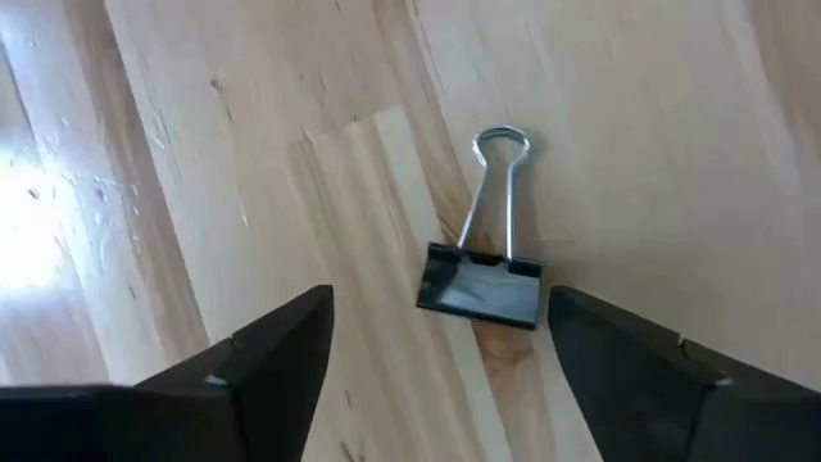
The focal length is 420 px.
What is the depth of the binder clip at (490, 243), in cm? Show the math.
Real span ≈ 5.8 cm
Opposite edges: (476, 317), (513, 127)
Span in pixels = √((513 − 476)² + (317 − 127)²) = 194 px
Distance from the camera = focal length × real span ÷ span in pixels = 420 × 5.8 ÷ 194 = 12.6 cm
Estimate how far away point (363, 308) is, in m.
0.136
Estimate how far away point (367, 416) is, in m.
0.138
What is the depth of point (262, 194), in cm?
14.0
